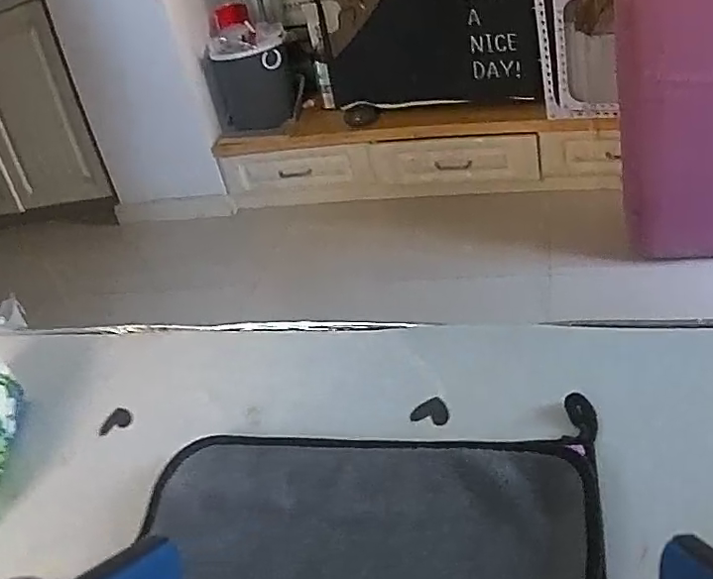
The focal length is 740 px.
sensor-to-point x=449, y=481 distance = 0.5 metres
estimated 3D distance, point x=600, y=417 to point x=322, y=227 = 1.8 metres
point x=605, y=30 camera distance = 1.8 metres
estimated depth of point x=415, y=128 = 2.1 metres
viewer distance to point x=591, y=335 = 0.5 metres
less depth (point x=322, y=227 vs point x=600, y=417) = Point x=600, y=417
point x=545, y=301 depth from viewpoint = 1.8 metres
point x=605, y=30 distance from point x=591, y=335 = 1.5 metres
